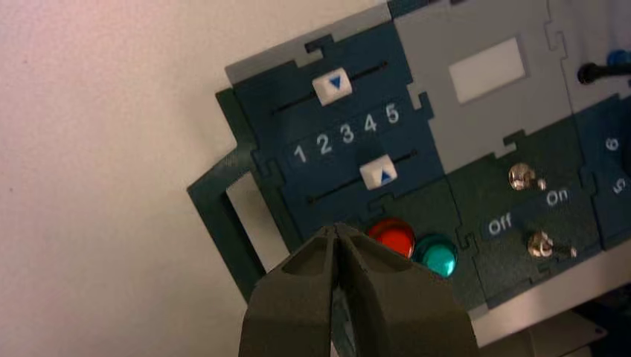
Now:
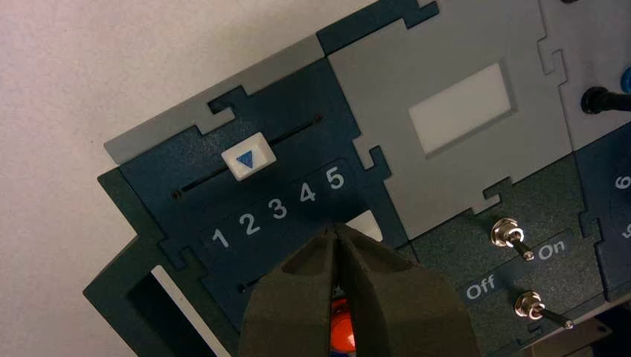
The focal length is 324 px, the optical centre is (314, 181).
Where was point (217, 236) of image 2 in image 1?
[298, 152]
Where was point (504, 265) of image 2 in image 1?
[519, 206]
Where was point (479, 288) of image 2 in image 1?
[499, 225]
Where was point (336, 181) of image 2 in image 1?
[393, 117]
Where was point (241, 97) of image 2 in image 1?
[329, 42]
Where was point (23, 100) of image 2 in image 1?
[127, 56]
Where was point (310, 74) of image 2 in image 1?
[380, 30]
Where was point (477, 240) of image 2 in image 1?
[498, 181]
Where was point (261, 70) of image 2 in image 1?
[346, 24]
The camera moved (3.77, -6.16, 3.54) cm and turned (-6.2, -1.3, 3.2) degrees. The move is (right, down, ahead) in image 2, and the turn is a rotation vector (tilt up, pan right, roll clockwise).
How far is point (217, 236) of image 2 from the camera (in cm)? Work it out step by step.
Same point in image 1: (298, 152)
Lens distortion: small
With the camera's turn undone = (298, 152) rotated by (6.2, 1.3, -3.2) degrees = (303, 117)
Parallax in y = 117 - 236 = -119 px
Pixels from centre = 117 - 181 = -64 px
Depth = (focal length * move down - pixels from centre * move ahead) / parallax = (324 * (-6.16) - (-64) * 3.54) / (-119) = (-1995.84 - (-226.56)) / (-119) = -1769.28 / (-119) = 14.9 cm
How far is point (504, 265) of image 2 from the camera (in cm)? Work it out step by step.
Same point in image 1: (519, 206)
Lens distortion: small
With the camera's turn undone = (519, 206) rotated by (6.2, 1.3, -3.2) degrees = (529, 159)
Parallax in y = 159 - 265 = -106 px
Pixels from centre = 159 - 181 = -22 px
Depth = (focal length * move down - pixels from centre * move ahead) / parallax = (324 * (-6.16) - (-22) * 3.54) / (-106) = (-1995.84 - (-77.88)) / (-106) = -1917.96 / (-106) = 18.1 cm
